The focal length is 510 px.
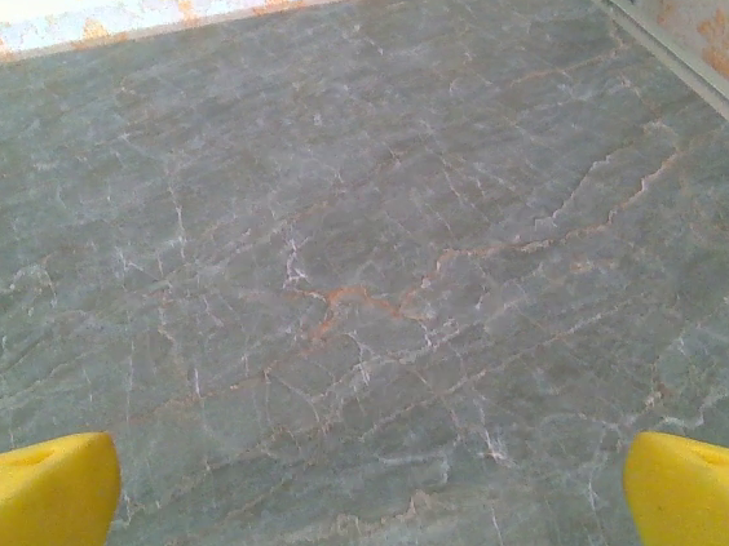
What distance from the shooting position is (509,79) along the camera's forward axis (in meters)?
0.284

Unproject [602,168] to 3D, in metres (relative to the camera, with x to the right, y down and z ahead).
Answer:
(0.112, -0.049, 0.233)

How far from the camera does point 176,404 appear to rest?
0.179 m

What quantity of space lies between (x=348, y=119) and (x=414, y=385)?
0.159m

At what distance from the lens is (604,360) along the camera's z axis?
174 millimetres

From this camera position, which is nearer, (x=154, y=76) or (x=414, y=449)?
(x=414, y=449)

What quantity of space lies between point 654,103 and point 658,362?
0.156 metres

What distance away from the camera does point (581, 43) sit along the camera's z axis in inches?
11.90

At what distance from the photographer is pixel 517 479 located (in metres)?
0.153

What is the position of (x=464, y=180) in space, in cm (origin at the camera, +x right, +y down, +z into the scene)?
(4.7, -4.4, 23.7)

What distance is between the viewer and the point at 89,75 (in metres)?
0.330

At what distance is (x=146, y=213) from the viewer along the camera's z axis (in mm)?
242

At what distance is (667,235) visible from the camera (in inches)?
8.10

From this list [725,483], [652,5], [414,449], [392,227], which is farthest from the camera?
[652,5]

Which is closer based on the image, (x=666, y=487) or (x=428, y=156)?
(x=666, y=487)

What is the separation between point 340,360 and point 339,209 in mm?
77

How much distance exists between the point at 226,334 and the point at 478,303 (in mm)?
97

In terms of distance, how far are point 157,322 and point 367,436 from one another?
0.098 m

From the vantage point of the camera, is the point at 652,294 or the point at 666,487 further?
the point at 652,294

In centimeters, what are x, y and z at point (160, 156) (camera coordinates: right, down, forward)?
(-10.8, -6.2, 26.8)

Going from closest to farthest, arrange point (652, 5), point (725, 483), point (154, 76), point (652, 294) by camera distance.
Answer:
point (725, 483)
point (652, 294)
point (154, 76)
point (652, 5)

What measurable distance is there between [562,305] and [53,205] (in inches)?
9.54

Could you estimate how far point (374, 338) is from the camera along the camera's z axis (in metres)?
0.188
